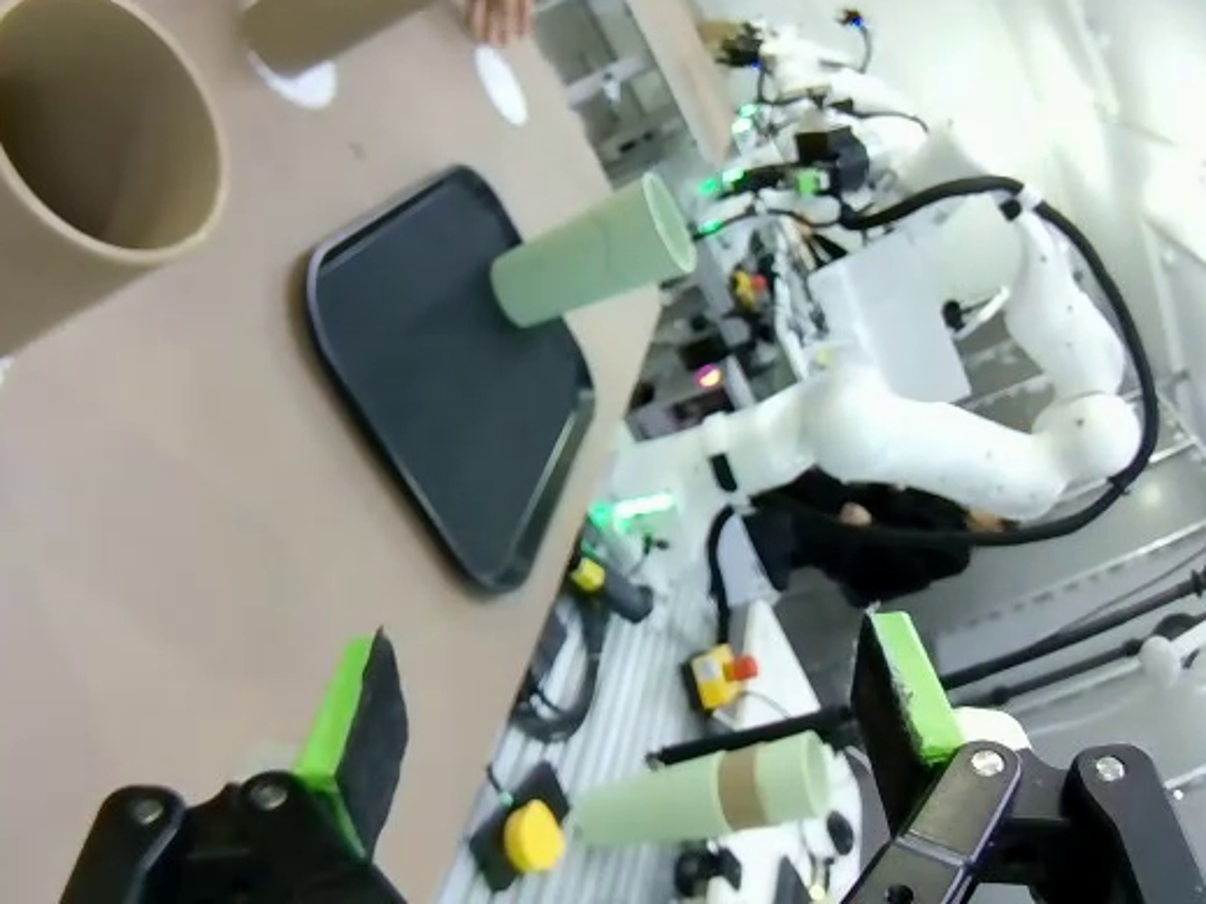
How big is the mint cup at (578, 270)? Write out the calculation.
Actual span ≈ 17.2 cm
Endpoints: (506, 310), (681, 216)
Span in pixels = √((681 − 506)² + (310 − 216)²) = 199 px
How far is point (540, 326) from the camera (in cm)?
78.3
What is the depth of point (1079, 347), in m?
0.93
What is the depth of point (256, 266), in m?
0.47
